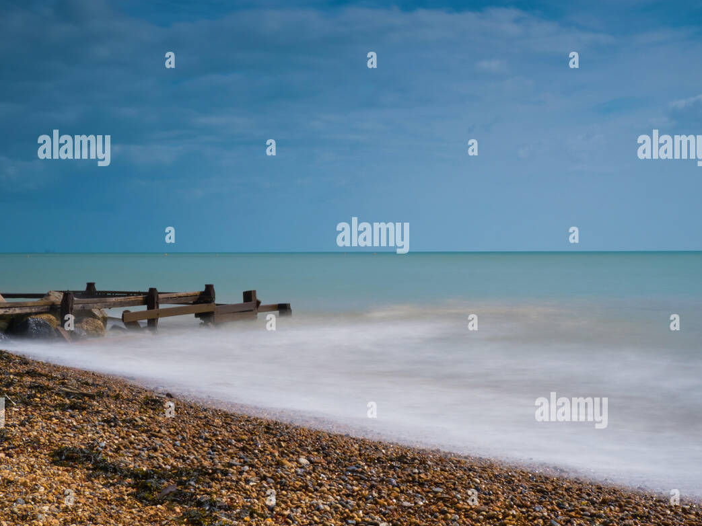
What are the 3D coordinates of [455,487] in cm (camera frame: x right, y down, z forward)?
(119, 256, 683)

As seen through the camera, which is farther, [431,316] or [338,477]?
[431,316]

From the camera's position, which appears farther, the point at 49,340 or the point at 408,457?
the point at 49,340

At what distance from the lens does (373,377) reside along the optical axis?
15828 millimetres

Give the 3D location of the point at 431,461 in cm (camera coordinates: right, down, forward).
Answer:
(107, 264, 797)

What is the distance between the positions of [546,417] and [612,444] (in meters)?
1.80

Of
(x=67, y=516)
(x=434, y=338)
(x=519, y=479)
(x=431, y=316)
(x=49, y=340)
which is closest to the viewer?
(x=67, y=516)

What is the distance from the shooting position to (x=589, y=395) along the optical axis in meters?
14.0

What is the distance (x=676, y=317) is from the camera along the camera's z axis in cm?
2881

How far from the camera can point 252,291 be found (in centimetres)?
2610

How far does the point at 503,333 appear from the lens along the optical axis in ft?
78.8

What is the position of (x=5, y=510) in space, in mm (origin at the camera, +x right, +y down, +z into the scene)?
(-2906, 2083, 5185)

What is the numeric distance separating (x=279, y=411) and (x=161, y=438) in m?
4.07

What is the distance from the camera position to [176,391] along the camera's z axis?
43.4 feet

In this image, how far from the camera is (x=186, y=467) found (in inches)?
267

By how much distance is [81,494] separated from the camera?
585cm

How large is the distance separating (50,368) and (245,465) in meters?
7.56

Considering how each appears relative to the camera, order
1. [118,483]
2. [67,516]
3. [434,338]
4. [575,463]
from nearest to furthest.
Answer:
1. [67,516]
2. [118,483]
3. [575,463]
4. [434,338]

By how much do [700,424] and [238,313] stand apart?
1747 cm

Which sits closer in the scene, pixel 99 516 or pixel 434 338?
pixel 99 516

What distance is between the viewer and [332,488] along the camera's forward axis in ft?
21.3

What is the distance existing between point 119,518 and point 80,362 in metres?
11.8

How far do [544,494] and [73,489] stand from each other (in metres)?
5.09
